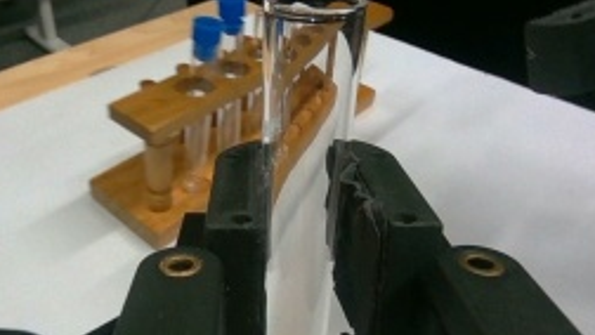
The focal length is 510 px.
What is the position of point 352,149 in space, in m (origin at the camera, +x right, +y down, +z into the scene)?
(0.010, -0.003, 0.098)

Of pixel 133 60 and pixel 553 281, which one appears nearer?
pixel 553 281

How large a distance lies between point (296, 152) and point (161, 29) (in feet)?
1.772

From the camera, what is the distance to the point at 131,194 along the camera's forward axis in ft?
1.007

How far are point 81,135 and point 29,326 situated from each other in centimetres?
16.7

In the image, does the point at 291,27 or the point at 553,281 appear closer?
the point at 291,27

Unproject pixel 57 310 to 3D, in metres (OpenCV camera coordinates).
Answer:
(-0.124, 0.074, 0.254)

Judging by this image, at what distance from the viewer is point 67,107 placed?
0.400m

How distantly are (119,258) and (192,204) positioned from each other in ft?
0.174

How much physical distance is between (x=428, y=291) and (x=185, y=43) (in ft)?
1.568

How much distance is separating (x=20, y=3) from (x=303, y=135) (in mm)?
2342

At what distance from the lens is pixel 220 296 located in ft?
0.214

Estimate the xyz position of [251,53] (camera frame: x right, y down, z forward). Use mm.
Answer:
(-29, -72, 319)

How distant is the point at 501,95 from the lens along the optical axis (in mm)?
491

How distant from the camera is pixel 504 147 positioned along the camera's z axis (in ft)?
1.385

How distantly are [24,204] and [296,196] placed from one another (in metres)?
0.284

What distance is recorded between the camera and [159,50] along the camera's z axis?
1.618 ft

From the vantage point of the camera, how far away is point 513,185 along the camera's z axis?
0.384 meters

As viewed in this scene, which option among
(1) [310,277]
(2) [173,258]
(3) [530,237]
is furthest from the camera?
(3) [530,237]

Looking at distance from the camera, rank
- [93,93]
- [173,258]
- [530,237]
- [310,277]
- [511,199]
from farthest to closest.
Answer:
1. [93,93]
2. [511,199]
3. [530,237]
4. [310,277]
5. [173,258]

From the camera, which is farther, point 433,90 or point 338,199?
point 433,90

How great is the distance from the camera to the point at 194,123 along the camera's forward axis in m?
0.286

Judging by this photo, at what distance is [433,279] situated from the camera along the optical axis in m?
0.074
